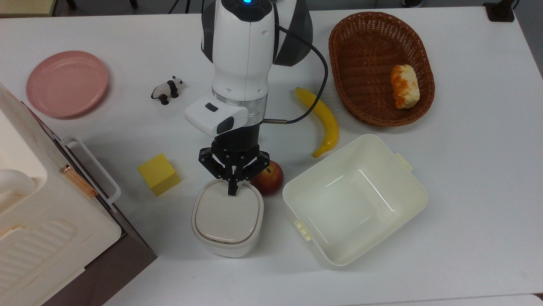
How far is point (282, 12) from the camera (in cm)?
58.8
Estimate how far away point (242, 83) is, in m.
0.536
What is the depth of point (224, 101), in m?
0.557
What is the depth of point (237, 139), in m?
0.603
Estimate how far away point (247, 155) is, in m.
0.657
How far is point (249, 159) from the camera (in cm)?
66.3
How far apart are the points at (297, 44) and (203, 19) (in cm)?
14.9
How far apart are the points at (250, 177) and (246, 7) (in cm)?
30.6
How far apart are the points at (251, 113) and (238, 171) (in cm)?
14.0
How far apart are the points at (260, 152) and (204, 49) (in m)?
0.200
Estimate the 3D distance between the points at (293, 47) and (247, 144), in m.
0.171
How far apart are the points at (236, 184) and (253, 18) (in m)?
0.321
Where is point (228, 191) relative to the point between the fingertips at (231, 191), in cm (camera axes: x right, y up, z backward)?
-0.5, 0.2, 1.0
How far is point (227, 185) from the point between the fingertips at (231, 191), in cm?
2.5
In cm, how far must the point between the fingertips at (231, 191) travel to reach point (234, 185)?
2.9
